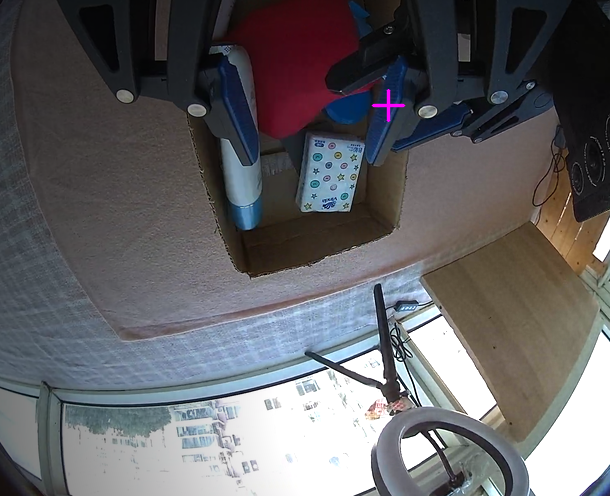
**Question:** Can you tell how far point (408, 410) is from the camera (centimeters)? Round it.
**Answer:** 29 cm.

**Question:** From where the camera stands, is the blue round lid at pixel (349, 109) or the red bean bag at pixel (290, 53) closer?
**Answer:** The red bean bag.

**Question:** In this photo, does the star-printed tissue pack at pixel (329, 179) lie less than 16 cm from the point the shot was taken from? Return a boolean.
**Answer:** False

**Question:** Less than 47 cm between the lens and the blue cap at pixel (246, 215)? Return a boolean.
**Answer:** True

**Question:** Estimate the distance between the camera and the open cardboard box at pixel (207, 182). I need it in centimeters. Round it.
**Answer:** 17 cm.

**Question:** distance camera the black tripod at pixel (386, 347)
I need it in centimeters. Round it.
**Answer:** 38 cm.

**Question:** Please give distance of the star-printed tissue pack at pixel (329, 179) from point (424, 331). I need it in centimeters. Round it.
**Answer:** 49 cm.

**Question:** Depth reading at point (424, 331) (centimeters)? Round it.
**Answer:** 54 cm.

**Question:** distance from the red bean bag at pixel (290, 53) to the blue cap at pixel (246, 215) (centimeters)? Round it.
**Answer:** 14 cm.

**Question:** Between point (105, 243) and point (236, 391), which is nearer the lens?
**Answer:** Point (105, 243).

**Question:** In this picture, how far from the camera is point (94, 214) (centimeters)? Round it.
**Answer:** 19 cm.

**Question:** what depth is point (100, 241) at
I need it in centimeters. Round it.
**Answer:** 21 cm.

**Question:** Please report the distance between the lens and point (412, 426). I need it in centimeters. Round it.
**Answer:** 26 cm.

